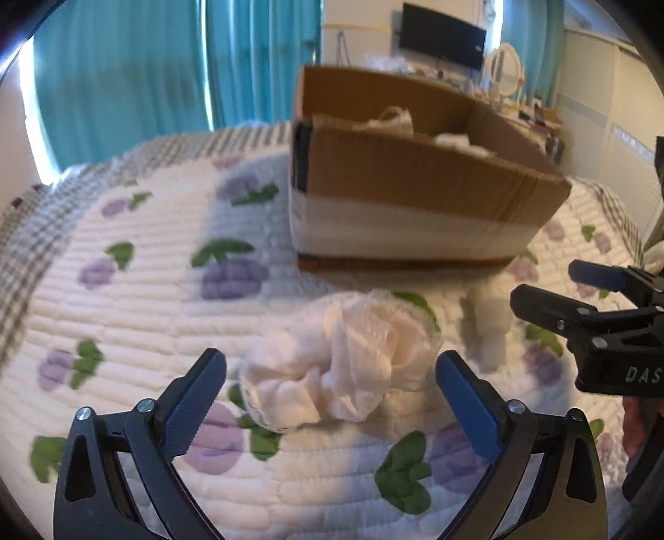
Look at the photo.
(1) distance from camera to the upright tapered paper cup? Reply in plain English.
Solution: I can't tell, because I don't see any upright tapered paper cup.
(2) Find a crumpled cream cloth and give the pixel.
Solution: x=340, y=373
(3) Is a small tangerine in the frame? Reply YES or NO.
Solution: NO
(4) Is point x=337, y=80 at less than 10 cm from the camera? Reply YES or NO.
Solution: NO
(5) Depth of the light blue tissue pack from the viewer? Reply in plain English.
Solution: I don't see any light blue tissue pack in this image.
(6) Report the depth value at point x=299, y=469. Reply in plain English.
Solution: 10.1 cm.
